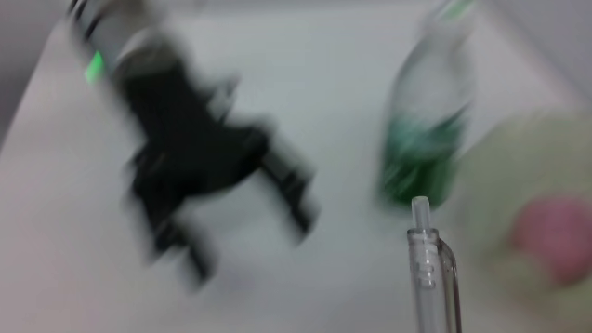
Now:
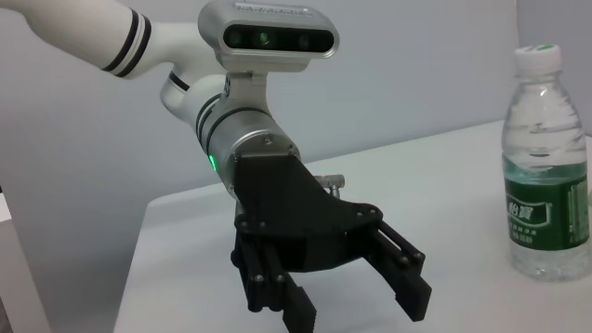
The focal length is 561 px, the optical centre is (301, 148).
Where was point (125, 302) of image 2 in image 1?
out of view
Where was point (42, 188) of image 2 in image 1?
out of view
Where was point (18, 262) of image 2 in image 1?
out of view
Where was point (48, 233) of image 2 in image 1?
out of view
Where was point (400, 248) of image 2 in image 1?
moved
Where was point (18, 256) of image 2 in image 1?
out of view
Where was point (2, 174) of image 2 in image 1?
out of view
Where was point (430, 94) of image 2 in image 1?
out of view
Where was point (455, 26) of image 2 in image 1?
out of view
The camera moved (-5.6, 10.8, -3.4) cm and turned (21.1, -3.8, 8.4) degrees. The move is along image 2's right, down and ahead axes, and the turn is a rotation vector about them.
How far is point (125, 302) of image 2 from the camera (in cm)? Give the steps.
Match in image 1: out of view, so can't triangulate
Depth ~ 52.5 cm
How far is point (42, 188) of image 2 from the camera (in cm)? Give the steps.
Match in image 1: out of view, so can't triangulate
Depth ~ 82.0 cm
